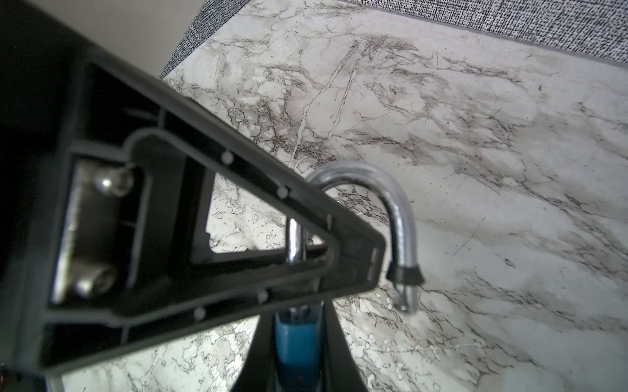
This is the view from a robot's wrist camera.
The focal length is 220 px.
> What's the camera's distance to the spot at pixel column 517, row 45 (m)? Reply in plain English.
The camera is 0.311 metres from the spot at pixel column 517, row 45.
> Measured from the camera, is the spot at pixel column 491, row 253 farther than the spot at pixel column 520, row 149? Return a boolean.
False
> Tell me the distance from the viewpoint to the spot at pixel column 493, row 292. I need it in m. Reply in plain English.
Maybe 0.205 metres.
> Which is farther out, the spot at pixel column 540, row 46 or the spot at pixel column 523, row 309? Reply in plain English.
The spot at pixel column 540, row 46 is the farther one.
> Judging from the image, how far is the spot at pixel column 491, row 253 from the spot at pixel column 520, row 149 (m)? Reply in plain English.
About 0.125 metres, straight-line.
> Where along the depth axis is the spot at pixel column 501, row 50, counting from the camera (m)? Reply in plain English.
Looks like 0.314 metres.
